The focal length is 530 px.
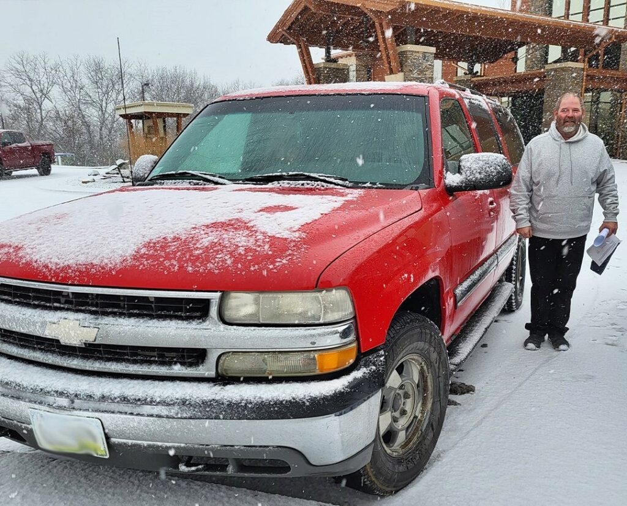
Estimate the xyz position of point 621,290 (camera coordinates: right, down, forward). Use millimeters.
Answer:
(3147, 384, 5434)

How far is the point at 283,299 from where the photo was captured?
5.77ft

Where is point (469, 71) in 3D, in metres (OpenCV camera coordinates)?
(6.60, -7.66, 22.45)

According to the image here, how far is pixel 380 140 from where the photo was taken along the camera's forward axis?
2924mm

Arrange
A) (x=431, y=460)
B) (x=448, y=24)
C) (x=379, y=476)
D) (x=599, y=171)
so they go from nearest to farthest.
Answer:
(x=379, y=476)
(x=431, y=460)
(x=599, y=171)
(x=448, y=24)

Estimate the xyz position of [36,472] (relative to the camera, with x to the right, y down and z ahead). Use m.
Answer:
(-1.28, 1.01, 2.46)

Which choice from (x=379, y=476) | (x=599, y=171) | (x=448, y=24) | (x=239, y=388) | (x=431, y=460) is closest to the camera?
(x=239, y=388)

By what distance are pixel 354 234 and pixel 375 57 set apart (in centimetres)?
2229

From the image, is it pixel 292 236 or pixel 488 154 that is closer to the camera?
pixel 292 236

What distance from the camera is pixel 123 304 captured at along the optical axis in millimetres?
1834

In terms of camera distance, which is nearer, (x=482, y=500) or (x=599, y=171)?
(x=482, y=500)

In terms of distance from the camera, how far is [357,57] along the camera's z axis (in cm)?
2347

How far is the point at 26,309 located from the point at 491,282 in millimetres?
3089

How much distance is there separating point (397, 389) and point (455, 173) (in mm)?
1350

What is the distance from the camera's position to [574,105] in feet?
12.2

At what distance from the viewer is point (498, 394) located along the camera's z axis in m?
3.29

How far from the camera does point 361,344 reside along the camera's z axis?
1863 mm

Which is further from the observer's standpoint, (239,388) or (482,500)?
(482,500)

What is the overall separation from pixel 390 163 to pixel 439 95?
0.77 metres

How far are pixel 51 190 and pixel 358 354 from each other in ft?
54.6

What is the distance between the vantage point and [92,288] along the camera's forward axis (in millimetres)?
1839

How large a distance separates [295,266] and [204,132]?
2036 mm

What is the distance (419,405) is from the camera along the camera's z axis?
2416mm
